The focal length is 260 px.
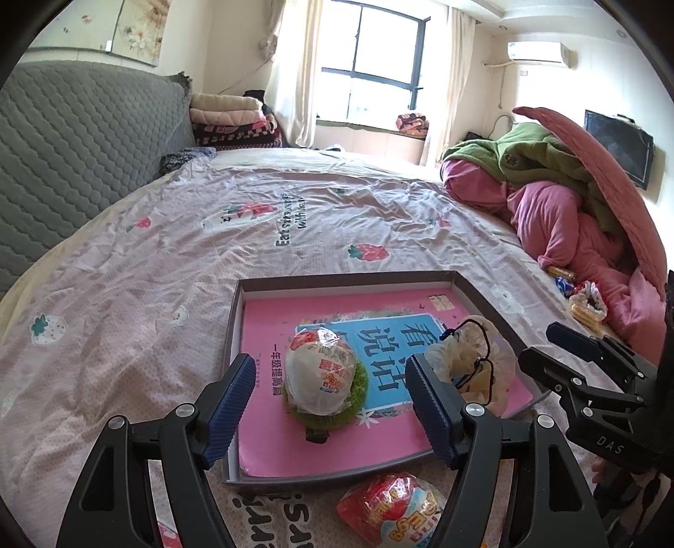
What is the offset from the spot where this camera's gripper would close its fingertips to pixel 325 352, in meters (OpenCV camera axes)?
(-0.005, 0.008, 0.042)

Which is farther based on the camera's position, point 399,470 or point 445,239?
point 445,239

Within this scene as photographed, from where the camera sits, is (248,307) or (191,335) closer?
(191,335)

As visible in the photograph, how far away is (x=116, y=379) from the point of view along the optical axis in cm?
17.4

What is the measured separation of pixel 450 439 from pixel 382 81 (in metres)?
3.805

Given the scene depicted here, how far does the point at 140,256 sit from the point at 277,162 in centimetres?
87.9

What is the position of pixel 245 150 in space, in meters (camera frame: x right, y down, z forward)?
(-0.527, -0.838, 1.351)

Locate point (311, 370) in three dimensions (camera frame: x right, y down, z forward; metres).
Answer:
(-0.014, 0.053, 0.163)

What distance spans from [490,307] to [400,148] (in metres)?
2.911

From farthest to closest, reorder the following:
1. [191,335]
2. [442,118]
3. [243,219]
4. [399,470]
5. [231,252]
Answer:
[442,118], [243,219], [231,252], [191,335], [399,470]

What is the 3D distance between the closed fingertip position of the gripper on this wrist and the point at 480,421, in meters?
0.081

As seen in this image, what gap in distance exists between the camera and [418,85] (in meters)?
2.602

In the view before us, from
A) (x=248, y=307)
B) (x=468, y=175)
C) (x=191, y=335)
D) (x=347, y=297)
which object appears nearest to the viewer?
(x=191, y=335)

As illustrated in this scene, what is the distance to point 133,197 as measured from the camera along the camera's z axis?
1.891ft

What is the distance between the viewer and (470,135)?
95.86 inches

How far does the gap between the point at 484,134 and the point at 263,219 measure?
3.405 m

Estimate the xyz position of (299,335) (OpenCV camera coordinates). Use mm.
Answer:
(-25, 35, 193)

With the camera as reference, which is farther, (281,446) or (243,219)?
(243,219)

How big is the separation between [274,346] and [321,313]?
0.071 m

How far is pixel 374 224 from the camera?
531 mm

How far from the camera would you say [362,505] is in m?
0.113

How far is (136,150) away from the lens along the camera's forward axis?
70.4 centimetres

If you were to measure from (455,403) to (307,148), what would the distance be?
263.6 cm

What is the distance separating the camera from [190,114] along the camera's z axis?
4.046ft

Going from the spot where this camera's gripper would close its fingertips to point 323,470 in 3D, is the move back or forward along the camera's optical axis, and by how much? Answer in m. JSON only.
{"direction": "forward", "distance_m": 0.025}

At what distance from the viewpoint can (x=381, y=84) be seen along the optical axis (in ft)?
8.567

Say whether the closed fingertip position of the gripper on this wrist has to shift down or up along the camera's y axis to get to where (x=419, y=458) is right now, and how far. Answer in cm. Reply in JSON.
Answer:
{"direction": "down", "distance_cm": 7.7}
